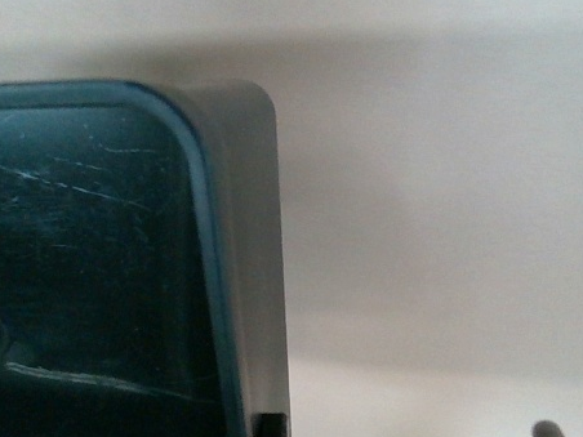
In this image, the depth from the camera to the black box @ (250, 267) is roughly 14.2 centimetres.
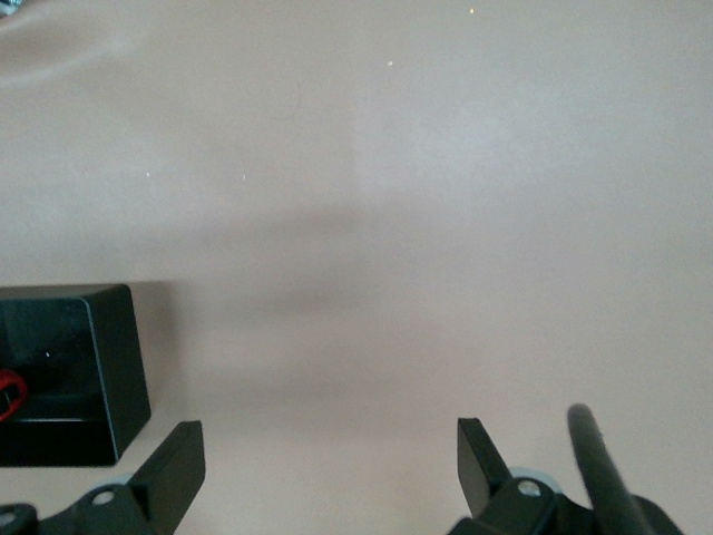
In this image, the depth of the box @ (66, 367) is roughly 65.9 centimetres.
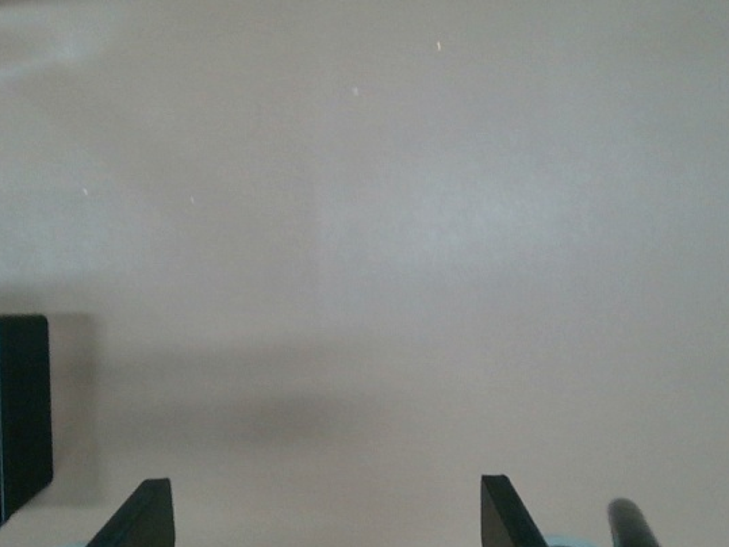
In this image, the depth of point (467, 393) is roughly 63.8 centimetres.
